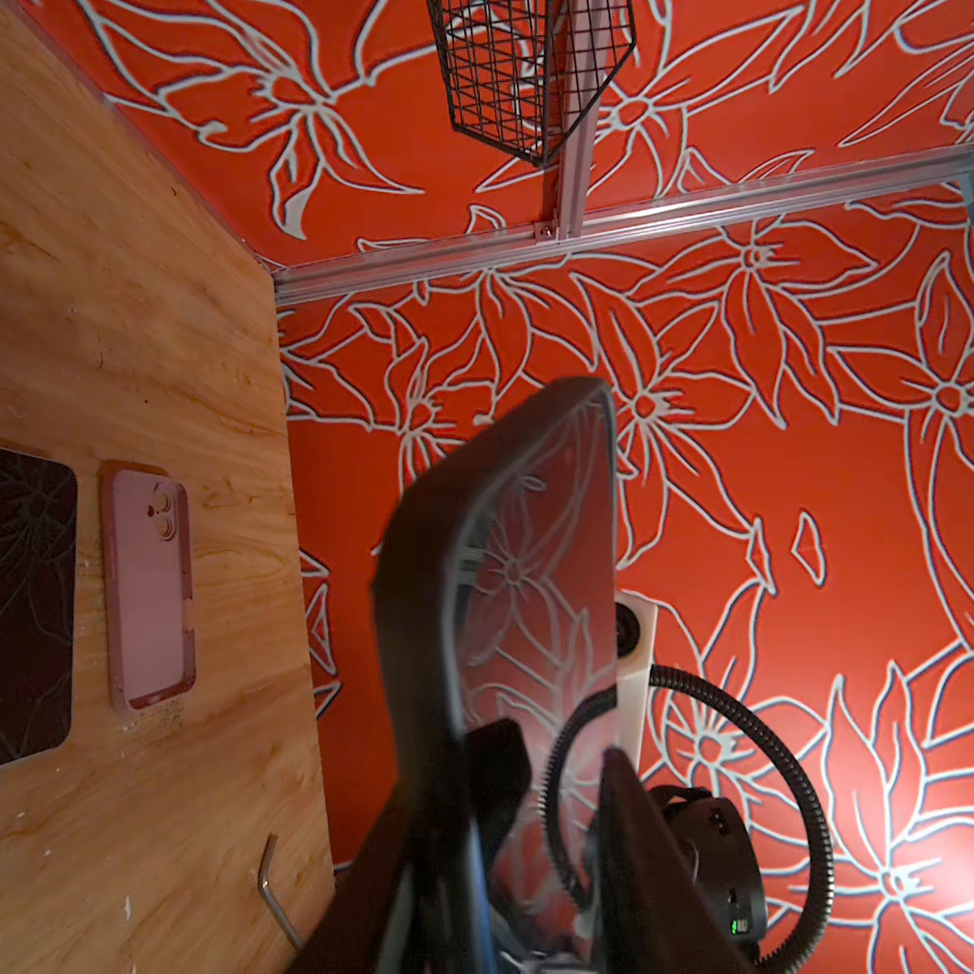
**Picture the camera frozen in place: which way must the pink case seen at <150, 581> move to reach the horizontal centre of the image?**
right

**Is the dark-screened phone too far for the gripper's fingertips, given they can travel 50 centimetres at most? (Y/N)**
N

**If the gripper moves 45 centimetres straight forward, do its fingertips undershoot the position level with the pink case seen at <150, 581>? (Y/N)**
N

